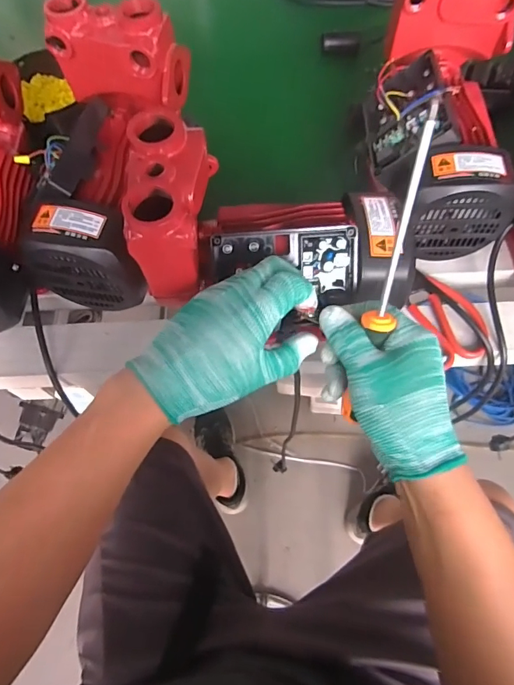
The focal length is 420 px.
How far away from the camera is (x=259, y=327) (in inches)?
11.91

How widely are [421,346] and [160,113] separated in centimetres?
26.6

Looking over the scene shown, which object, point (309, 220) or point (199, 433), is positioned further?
point (199, 433)

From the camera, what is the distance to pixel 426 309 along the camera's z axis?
47.7cm

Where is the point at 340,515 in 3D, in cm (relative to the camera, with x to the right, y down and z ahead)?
(20.9, 43.5, 106.8)

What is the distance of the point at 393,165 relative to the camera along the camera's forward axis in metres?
0.45

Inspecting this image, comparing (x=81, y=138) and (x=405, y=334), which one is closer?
(x=405, y=334)

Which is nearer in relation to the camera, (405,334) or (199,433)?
(405,334)

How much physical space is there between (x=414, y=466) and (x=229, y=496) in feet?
2.55

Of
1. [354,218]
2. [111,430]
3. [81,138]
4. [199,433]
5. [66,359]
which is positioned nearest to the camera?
[111,430]

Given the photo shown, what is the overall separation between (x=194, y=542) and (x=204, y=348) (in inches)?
15.37

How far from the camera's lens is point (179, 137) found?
325 millimetres

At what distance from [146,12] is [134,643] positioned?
648 mm

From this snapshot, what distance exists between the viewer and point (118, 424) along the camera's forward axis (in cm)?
29.5

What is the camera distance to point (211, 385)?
0.31 metres

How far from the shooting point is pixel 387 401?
0.985ft

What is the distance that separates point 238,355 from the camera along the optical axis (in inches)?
11.87

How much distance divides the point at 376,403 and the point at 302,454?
0.88m

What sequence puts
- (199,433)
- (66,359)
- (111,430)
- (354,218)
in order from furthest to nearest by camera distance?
(199,433)
(66,359)
(354,218)
(111,430)

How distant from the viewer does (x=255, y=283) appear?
0.32 metres

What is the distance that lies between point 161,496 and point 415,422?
0.41 m

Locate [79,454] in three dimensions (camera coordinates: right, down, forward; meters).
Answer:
(-0.121, 0.076, 0.289)

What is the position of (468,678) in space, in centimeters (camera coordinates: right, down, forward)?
(13.9, 22.2, 28.0)
